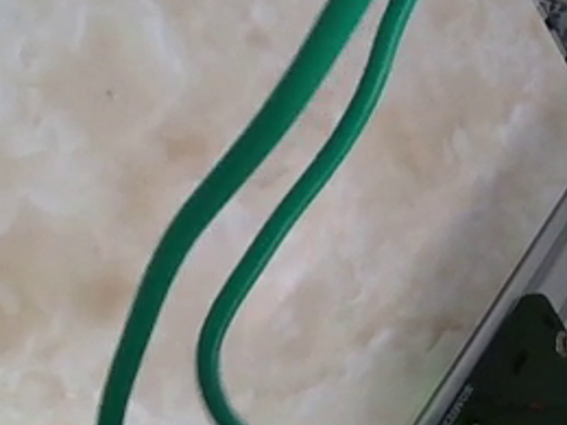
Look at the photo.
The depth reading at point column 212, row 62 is 36.8cm.
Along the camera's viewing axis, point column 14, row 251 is 30.2cm out.
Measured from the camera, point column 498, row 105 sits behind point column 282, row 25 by 9.3cm.
